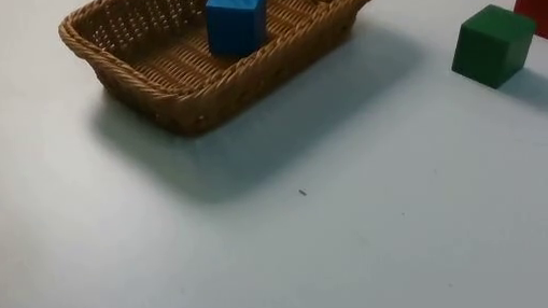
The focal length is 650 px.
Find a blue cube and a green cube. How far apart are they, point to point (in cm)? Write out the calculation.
Blue cube: at (236, 8), depth: about 62.7 cm
Green cube: at (494, 42), depth: about 59.1 cm
Offset in the image plane: about 23.3 cm
Depth offset = 62.7 - 59.1 = 3.6 cm
Total distance = sqrt(offset in the image plane^2 + depth offset^2) = sqrt(23.3^2 + 3.6^2) = 23.6 cm
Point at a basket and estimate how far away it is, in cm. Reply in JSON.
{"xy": [142, 38], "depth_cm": 69.1}
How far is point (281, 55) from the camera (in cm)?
58.5
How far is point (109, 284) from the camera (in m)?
0.494
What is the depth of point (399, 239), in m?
0.505
